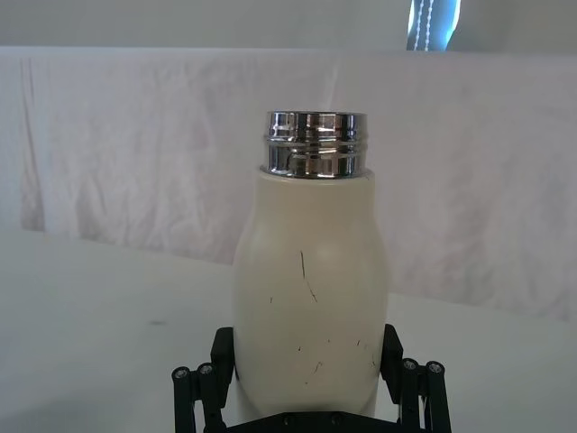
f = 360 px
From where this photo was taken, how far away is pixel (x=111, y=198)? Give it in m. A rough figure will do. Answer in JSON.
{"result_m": 0.63}
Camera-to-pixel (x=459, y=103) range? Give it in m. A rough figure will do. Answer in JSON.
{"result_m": 0.45}
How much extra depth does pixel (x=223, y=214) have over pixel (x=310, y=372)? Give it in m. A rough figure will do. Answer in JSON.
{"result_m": 0.45}
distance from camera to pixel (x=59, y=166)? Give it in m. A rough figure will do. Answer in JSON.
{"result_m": 0.64}
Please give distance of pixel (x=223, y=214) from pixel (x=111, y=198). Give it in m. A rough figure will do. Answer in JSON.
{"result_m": 0.22}
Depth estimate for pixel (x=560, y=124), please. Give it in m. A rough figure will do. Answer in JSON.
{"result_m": 0.43}
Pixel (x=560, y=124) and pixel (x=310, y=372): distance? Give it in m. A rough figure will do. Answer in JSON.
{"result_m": 0.47}
